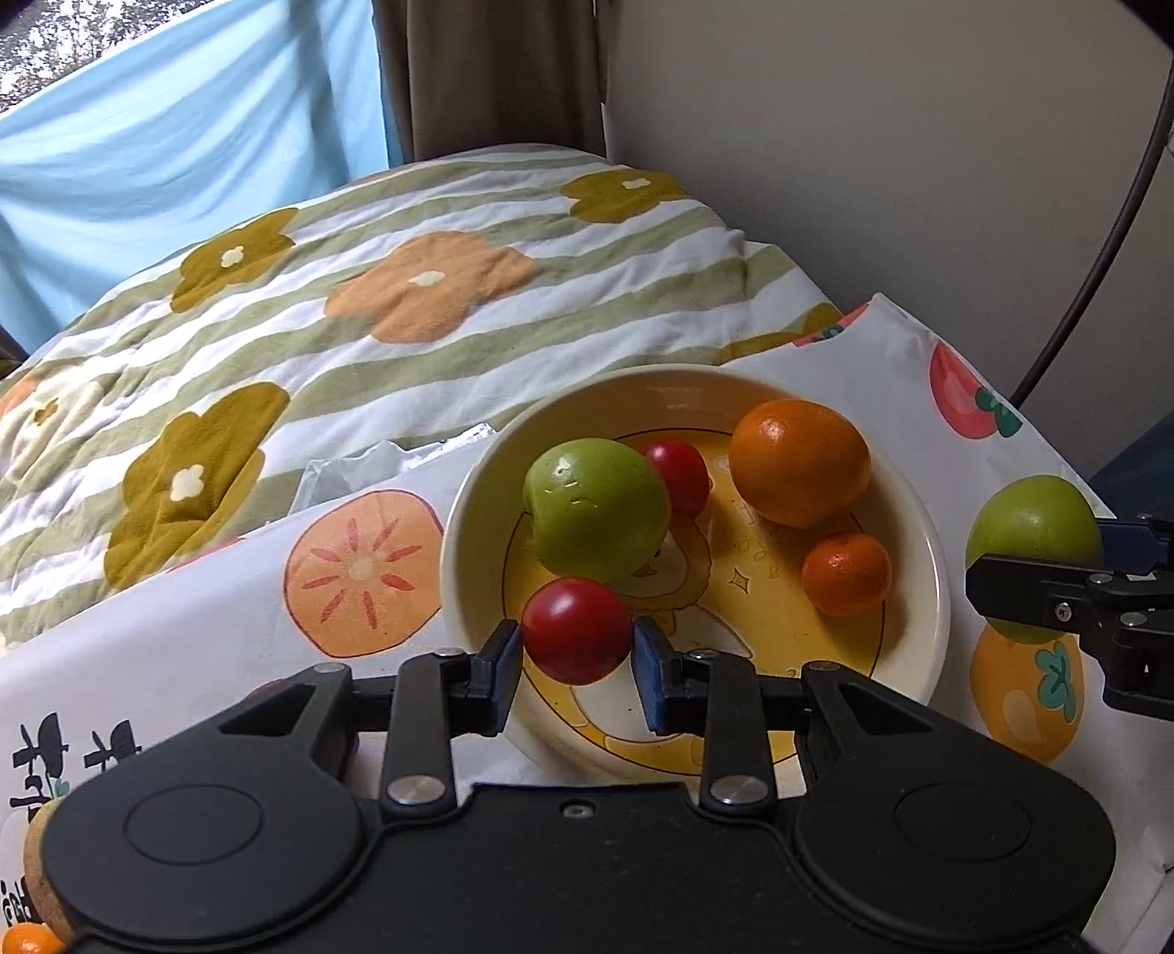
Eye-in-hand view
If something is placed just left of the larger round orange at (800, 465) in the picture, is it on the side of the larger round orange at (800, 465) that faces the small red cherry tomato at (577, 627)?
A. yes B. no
A
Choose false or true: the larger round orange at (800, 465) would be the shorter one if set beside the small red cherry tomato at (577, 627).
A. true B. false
B
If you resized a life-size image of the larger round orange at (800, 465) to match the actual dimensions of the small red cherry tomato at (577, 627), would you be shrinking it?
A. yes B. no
A
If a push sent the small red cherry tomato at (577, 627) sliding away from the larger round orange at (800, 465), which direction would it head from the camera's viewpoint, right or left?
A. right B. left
B
